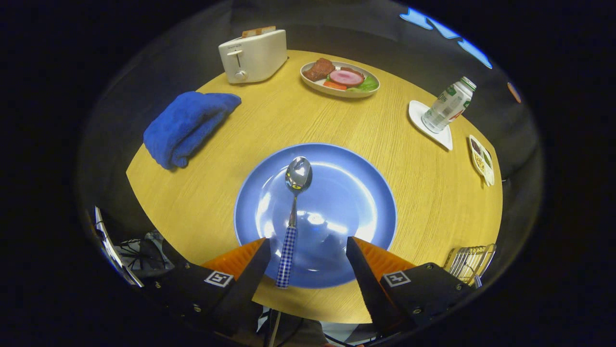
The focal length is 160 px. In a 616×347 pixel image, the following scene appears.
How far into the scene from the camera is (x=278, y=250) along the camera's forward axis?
0.526 feet

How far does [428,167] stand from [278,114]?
0.975ft

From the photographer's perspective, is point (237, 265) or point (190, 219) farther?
point (190, 219)

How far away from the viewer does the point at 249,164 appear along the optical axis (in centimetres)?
21.0

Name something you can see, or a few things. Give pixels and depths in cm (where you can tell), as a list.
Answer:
- white toaster (252, 56)
- wire cutlery holder (469, 262)
- spoon (292, 212): 17.8 cm
- blue plate (356, 193): 19.1 cm
- bottle (449, 105)
- folded blue towel (186, 125): 15.8 cm

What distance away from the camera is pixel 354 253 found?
11.8 cm

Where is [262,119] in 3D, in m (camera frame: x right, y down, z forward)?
(-0.087, -0.112, 0.245)

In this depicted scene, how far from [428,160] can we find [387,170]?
11.2 centimetres

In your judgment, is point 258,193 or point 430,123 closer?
point 258,193

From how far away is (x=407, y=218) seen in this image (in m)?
0.191

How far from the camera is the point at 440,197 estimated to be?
20.7 centimetres

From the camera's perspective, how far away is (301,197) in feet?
0.616

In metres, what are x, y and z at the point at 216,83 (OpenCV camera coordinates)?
(-0.281, -0.309, 0.303)

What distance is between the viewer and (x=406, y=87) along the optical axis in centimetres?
34.2

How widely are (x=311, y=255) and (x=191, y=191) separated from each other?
0.681ft

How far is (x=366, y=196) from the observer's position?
7.44 inches

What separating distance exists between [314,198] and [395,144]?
0.590ft

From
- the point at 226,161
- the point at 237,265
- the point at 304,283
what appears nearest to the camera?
the point at 237,265
